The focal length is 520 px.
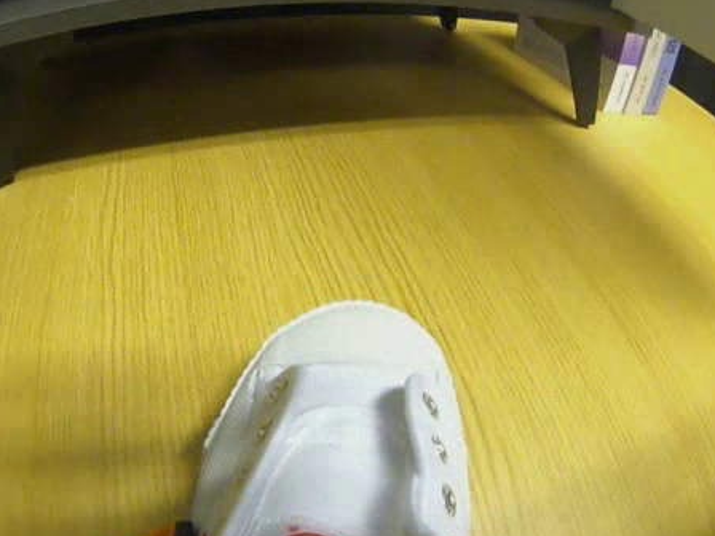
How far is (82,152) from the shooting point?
286 mm

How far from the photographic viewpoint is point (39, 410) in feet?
0.53

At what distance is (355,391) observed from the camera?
5.49 inches

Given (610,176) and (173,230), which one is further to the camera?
(610,176)

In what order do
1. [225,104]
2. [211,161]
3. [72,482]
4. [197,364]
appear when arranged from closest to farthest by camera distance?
[72,482] → [197,364] → [211,161] → [225,104]

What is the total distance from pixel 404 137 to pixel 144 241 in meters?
0.19

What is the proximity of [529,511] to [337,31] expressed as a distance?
493 millimetres

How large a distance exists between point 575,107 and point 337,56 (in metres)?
0.21

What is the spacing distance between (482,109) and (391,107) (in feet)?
0.26

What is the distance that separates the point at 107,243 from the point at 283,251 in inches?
3.50

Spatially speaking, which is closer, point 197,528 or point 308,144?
point 197,528

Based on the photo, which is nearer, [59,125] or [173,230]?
[173,230]

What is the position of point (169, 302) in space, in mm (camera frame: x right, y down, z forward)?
(-82, 17, 212)

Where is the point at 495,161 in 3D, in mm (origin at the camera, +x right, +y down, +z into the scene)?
(96, -79, 328)

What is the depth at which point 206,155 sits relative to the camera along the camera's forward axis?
11.58 inches

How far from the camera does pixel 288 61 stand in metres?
0.41

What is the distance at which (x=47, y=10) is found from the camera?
186 millimetres

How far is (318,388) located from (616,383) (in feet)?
0.52

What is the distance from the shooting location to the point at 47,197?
0.826 feet

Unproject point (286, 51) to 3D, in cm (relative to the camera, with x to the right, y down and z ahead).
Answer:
(-5.1, -22.2, 42.2)

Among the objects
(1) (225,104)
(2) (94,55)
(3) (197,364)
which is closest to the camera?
(3) (197,364)

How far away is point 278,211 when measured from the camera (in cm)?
26.4

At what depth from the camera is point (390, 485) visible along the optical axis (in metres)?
0.12
